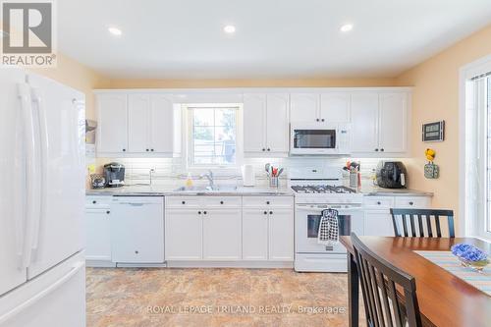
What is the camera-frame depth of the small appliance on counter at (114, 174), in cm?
347.5
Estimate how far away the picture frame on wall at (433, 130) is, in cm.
287.9
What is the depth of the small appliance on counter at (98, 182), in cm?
332.0
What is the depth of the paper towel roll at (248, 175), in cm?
352.9
